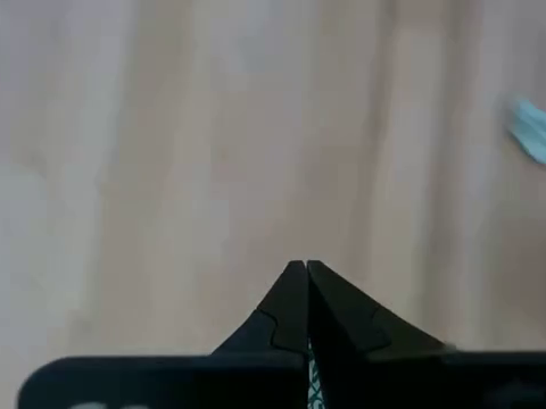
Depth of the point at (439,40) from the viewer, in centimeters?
About 28.9 centimeters.
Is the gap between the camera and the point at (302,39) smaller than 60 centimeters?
yes
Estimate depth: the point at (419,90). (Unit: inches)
Looks like 11.2 inches.
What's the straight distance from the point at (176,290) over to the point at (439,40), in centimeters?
About 27.9 centimeters, straight-line.
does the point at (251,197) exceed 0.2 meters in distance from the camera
yes
